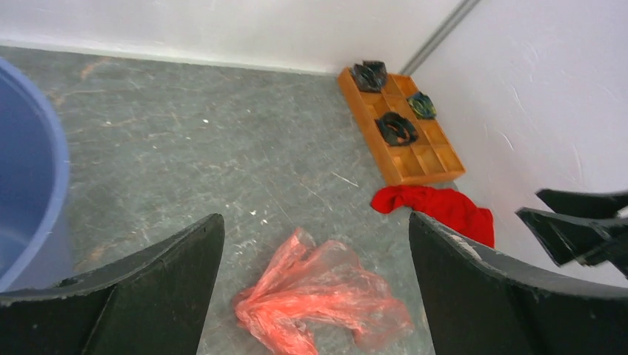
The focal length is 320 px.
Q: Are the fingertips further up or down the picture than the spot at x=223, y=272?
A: Up
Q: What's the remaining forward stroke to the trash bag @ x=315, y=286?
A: 10.1 centimetres
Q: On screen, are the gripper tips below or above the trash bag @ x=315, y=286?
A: Above
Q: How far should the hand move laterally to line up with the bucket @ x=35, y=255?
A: Left by 16.3 centimetres
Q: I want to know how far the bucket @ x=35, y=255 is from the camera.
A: 18.5 centimetres
